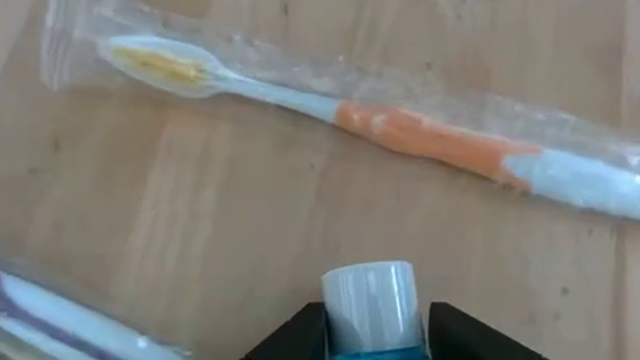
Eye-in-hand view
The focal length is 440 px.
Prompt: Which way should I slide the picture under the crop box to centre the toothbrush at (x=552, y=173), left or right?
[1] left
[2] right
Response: [1] left

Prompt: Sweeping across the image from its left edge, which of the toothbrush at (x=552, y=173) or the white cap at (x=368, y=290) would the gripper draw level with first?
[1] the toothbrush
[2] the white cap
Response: [2] the white cap

